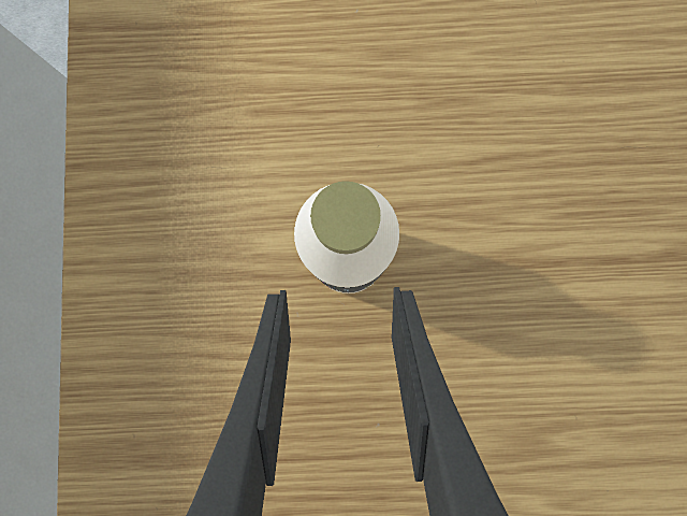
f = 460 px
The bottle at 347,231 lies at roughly 7.7 in from the camera.
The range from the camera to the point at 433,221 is 13.8 in.
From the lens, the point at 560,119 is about 14.1 in away.
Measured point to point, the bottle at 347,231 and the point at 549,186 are 8.8 in apart.
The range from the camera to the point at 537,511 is 12.9 in.
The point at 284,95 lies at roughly 14.3 in from the camera.
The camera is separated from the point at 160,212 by 14.0 in.
